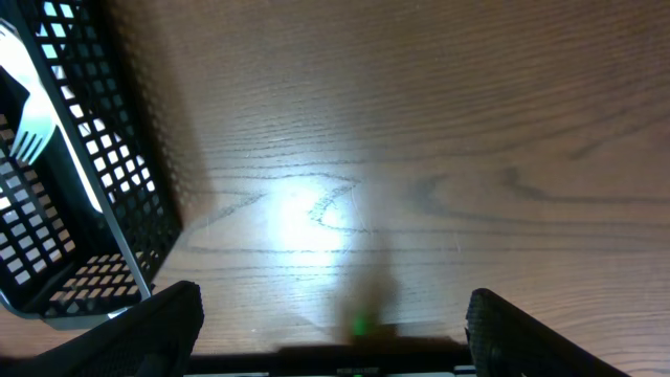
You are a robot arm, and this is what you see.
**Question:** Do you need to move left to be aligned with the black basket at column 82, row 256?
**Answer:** Yes

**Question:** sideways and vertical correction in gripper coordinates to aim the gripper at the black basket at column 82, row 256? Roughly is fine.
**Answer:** Left: 0.25 meters, down: 0.13 meters

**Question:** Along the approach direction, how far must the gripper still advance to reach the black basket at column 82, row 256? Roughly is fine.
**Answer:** 0.20 meters

